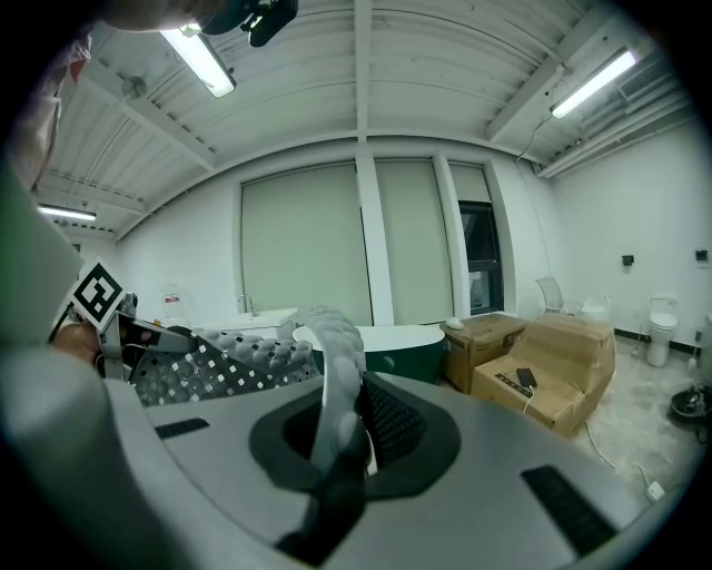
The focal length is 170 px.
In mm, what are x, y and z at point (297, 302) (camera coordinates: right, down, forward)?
(-719, 160, 1873)

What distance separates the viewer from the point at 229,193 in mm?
1657

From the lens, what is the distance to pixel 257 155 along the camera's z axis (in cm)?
153.2

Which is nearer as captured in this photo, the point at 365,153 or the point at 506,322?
the point at 506,322

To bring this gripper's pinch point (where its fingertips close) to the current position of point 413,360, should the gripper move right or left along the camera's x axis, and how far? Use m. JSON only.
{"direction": "right", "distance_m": 0.397}

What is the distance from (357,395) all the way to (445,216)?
7.249ft

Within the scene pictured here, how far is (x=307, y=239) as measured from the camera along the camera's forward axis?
1843 mm

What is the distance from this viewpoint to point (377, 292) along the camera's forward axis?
173.7 cm

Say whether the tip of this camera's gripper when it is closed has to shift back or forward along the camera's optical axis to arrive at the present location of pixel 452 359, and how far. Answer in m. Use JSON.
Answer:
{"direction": "forward", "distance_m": 1.147}

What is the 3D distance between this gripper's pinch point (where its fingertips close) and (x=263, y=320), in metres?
1.47

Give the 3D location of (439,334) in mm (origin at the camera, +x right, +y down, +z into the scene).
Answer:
(680, 391, 1324)

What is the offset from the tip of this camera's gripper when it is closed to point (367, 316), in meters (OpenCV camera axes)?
(0.096, 0.268, 1.781)

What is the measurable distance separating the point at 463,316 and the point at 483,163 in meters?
2.20

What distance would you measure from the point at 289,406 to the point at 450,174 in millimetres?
2413

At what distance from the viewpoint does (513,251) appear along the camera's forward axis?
5.513 feet

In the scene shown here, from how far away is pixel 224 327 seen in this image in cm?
122.4

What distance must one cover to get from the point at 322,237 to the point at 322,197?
498 millimetres

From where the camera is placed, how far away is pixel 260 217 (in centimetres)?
183.0

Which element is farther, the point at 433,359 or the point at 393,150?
the point at 393,150

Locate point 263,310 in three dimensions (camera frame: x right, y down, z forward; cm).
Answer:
(-117.5, 26.2, 187.2)

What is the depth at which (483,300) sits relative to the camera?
2.02 metres

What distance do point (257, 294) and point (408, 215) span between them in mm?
2041

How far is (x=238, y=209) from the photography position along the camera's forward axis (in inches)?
70.20

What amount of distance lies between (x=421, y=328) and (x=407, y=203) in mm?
1430
